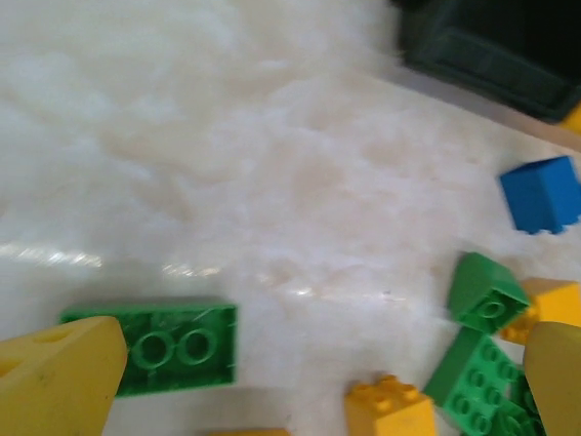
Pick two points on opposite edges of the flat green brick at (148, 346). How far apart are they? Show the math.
True size ~ 3.3 cm
Edges: (147, 304), (150, 392)
Apparent size = sqrt((150 - 147)**2 + (392 - 304)**2) = 88 px
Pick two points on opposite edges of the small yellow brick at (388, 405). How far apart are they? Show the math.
True size ~ 4.2 cm
Edges: (344, 405), (432, 405)
Apparent size = 432 - 344 = 88 px
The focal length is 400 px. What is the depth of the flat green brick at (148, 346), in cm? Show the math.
Depth = focal length * true size / apparent size = 400 * 3.3 / 88 = 15.0 cm
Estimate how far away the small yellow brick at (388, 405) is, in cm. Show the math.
Depth = focal length * true size / apparent size = 400 * 4.2 / 88 = 19.1 cm
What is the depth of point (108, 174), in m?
0.171
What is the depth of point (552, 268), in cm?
27.8
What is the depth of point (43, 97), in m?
0.164
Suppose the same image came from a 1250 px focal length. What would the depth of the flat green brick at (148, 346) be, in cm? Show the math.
Depth = focal length * true size / apparent size = 1250 * 3.3 / 88 = 46.9 cm
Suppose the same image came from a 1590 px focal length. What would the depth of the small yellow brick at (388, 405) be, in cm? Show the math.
Depth = focal length * true size / apparent size = 1590 * 4.2 / 88 = 75.9 cm
